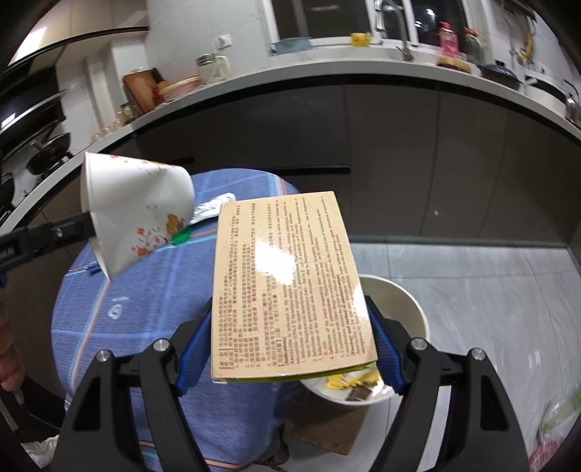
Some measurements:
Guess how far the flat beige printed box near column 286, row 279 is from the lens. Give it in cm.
10.7 cm
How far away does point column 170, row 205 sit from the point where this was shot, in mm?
138 mm
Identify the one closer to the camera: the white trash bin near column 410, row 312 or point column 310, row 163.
the white trash bin near column 410, row 312
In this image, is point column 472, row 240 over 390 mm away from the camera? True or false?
true
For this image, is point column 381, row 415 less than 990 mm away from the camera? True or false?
true
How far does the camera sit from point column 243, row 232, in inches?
4.9 in
